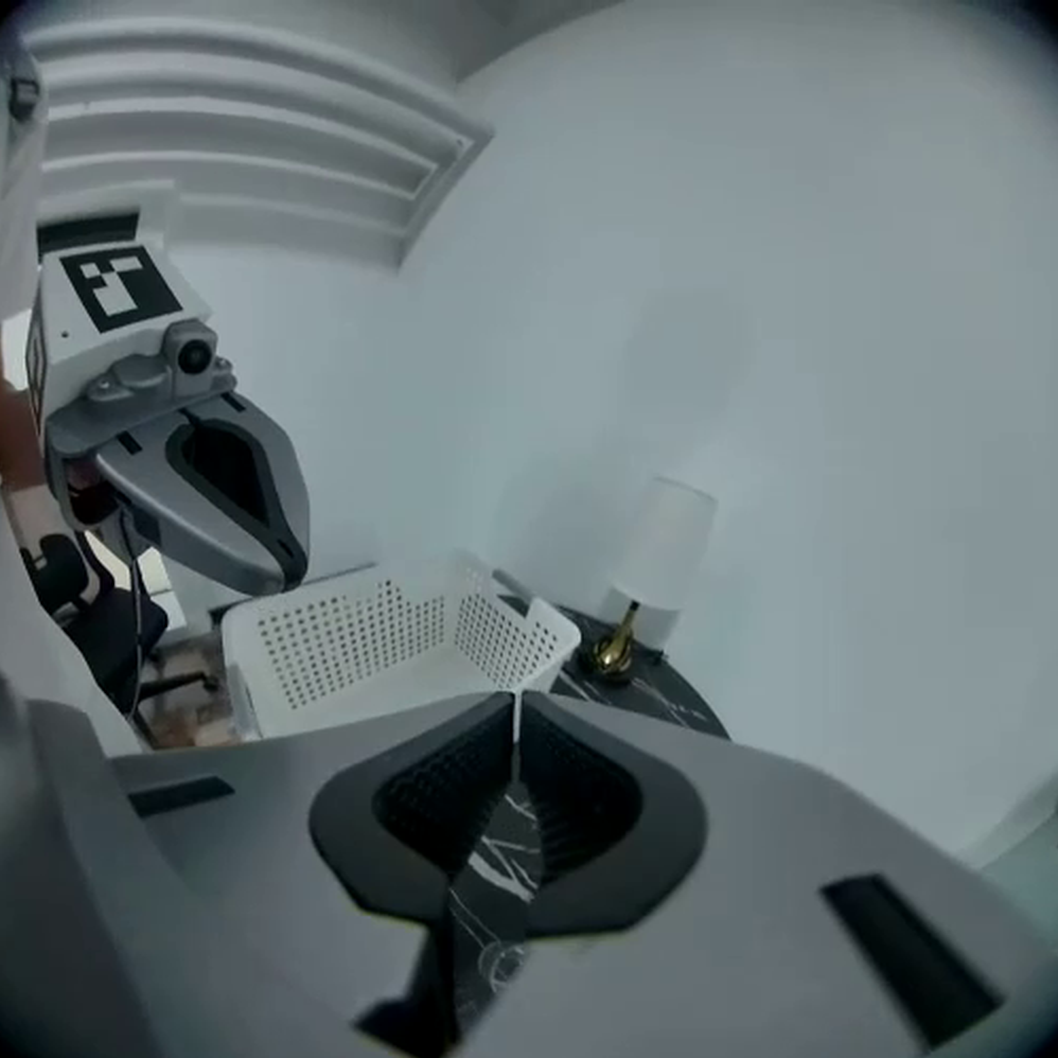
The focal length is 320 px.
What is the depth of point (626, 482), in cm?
66.9
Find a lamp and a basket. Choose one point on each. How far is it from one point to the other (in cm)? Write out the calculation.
Lamp: at (666, 541), depth ≈ 46.1 cm
Basket: at (403, 635), depth ≈ 49.6 cm
Difference across the image ≈ 44.1 cm
Depth difference = 49.6 - 46.1 = 3.5 cm
Distance = √(difference across the image² + depth difference²) = √(44.1² + 3.5²) = 44.2 cm
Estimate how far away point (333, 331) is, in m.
1.03
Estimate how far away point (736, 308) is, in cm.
44.4
